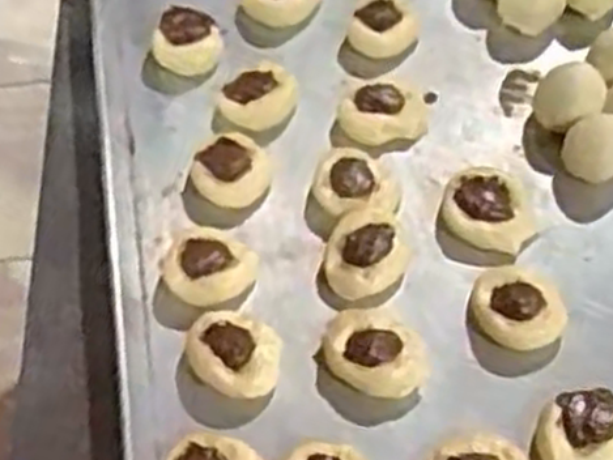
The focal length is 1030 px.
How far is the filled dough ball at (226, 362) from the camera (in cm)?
58.7
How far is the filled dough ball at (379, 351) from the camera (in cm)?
58.5
